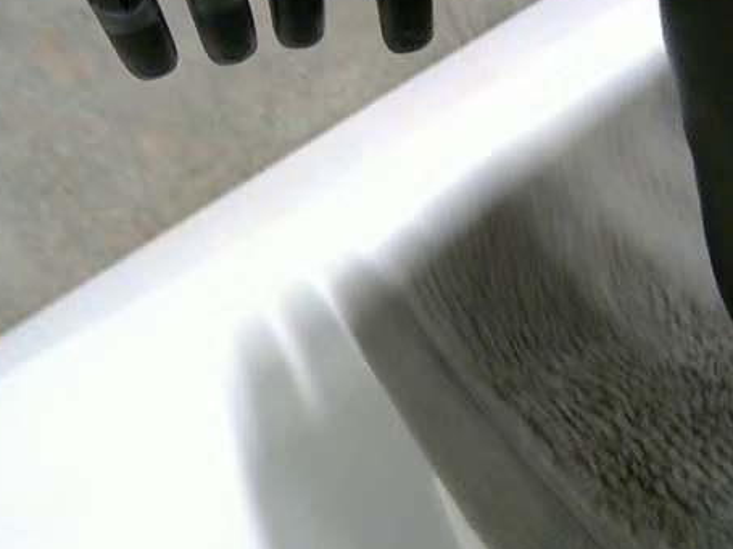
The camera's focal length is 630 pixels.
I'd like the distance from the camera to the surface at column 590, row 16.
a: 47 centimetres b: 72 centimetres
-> a
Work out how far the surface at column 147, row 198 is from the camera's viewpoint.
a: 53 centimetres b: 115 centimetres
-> a
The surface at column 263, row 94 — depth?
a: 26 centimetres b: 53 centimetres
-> b
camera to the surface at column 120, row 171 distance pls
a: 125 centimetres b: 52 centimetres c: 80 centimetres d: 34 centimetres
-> b
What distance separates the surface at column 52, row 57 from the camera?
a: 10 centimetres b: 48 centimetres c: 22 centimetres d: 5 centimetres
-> b
